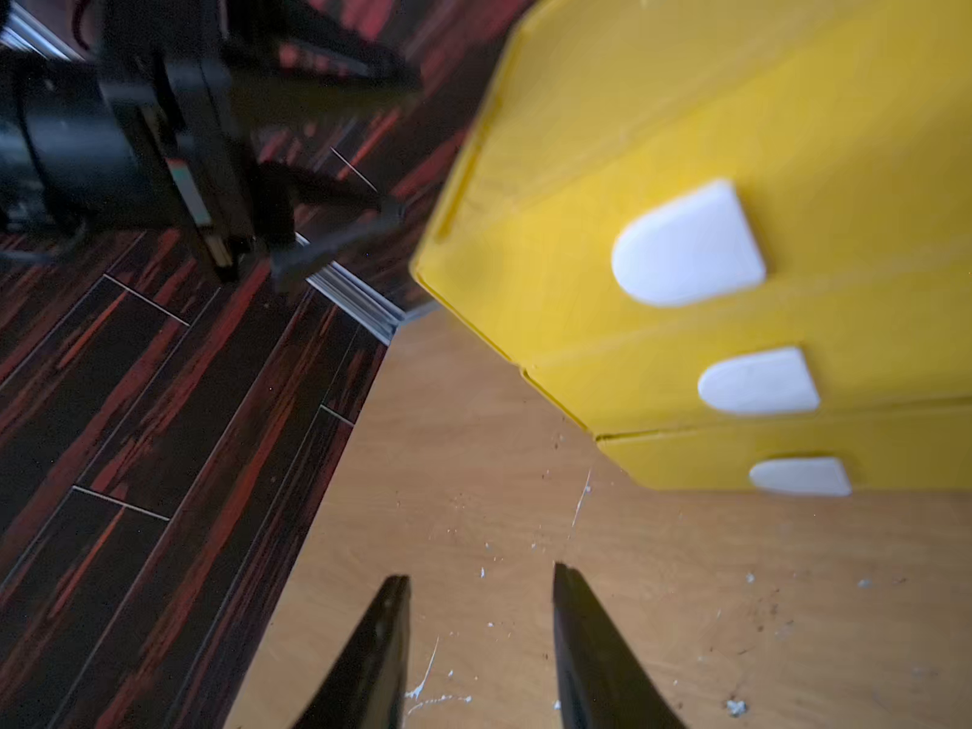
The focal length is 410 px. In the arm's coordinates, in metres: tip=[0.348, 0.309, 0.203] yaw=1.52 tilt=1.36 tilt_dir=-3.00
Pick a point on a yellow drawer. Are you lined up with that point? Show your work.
Yellow drawer: pixel (899, 441)
Going straight down, the gripper lands at: (748, 720)
Error right in the image ≈ 0.106 m
Error up in the image ≈ 0.065 m
Image right, in the arm's axes = (cos(yaw), sin(yaw)) = (cos(1.52), sin(1.52)) = (0.051, 0.999)
Image up, in the arm's axes = (-sin(yaw), cos(yaw)) = (-0.999, 0.051)
Move = error right × image right + error up × image up = 0.106 × (0.051, 0.999) + 0.065 × (-0.999, 0.051) = (-0.060, 0.109) m
Goal = tip + move = (0.348, 0.309) + (-0.060, 0.109) = (0.288, 0.418) m
Length of the move = √((-0.060)² + 0.109²) = 0.124 m
Lined up (within 0.02 m)? 0.124 ≥ 0.02, so no
